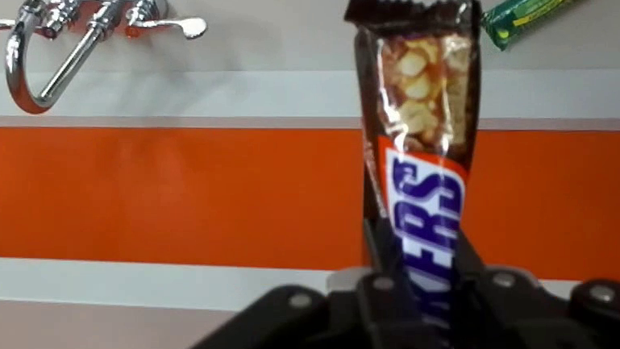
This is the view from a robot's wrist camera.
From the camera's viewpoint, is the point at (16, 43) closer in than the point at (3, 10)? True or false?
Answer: True.
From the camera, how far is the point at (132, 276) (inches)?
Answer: 11.5 inches.
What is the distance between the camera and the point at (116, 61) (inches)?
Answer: 31.6 inches.
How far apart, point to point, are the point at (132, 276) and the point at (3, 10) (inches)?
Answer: 24.7 inches.
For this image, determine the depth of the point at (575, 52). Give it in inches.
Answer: 29.0 inches.
